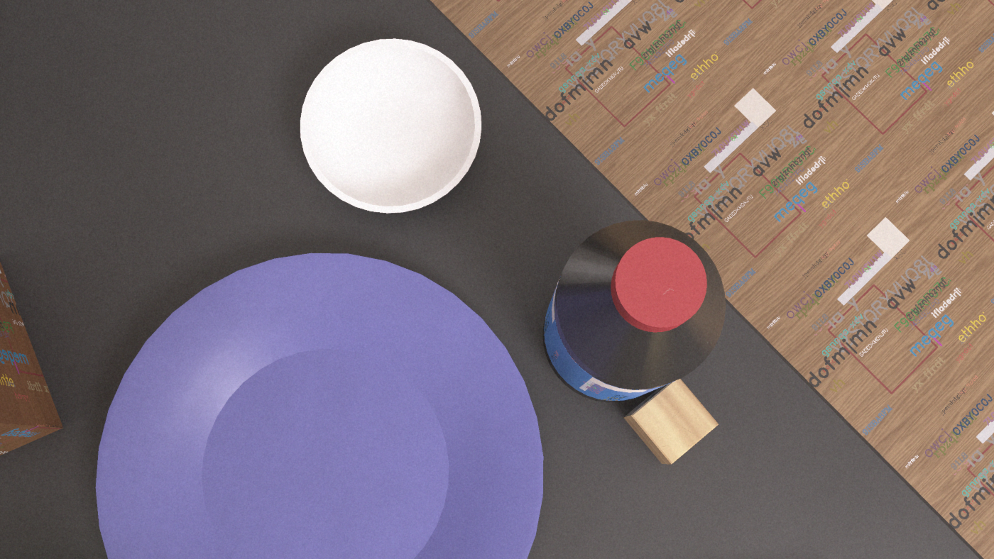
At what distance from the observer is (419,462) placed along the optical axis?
485 mm

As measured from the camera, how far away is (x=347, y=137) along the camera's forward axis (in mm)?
510

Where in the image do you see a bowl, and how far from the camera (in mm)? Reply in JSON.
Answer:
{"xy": [390, 125], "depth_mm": 512}

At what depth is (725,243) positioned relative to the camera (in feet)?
4.58

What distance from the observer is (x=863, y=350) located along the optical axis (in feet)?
4.50

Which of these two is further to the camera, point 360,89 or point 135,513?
point 360,89

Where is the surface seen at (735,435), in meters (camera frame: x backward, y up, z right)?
(-0.492, -0.072, 0.110)

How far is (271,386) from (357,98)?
0.14 metres

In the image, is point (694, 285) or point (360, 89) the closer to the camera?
point (694, 285)

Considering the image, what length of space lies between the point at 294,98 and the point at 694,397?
0.24m

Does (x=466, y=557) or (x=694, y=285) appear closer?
(x=694, y=285)

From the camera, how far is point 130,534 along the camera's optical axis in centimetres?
46.7

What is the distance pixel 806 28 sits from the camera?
144.5 centimetres

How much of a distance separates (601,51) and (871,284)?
0.47 m

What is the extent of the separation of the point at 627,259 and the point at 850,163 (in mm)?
1154

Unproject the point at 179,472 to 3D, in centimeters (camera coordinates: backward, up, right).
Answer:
(-48.0, -8.6, -14.3)

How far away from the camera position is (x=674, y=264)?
35.1 centimetres

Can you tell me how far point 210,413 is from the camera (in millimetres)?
487
